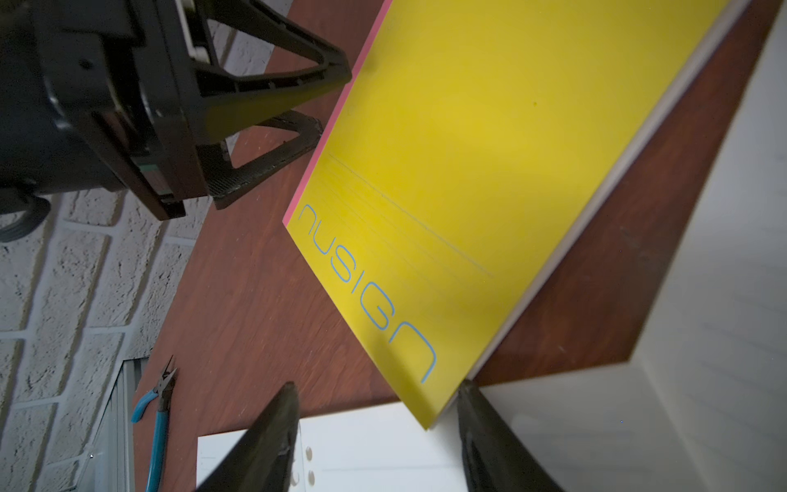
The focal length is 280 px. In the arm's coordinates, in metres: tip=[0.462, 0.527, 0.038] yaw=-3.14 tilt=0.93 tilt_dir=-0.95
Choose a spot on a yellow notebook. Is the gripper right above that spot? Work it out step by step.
Yellow notebook: pixel (504, 103)
Spot straight below the gripper: (408, 392)
Offset right in the image ≈ 0.045 m
Offset up in the image ≈ 0.096 m
Image right, in the arm's axes = (cos(yaw), sin(yaw)) = (cos(-3.14), sin(-3.14)) = (-1.000, -0.002)
Image up, in the arm's axes = (-sin(yaw), cos(yaw)) = (0.002, -1.000)
Move = offset right * image right + offset up * image up = 0.045 * (-1.000, -0.002) + 0.096 * (0.002, -1.000) = (-0.045, -0.096) m
Target = tip + move = (0.462, 0.527) + (-0.045, -0.096) = (0.417, 0.431) m
Length of the move = sqrt((-0.045)^2 + (-0.096)^2) = 0.106 m
Lined up (within 0.02 m)? 0.106 >= 0.02, so no
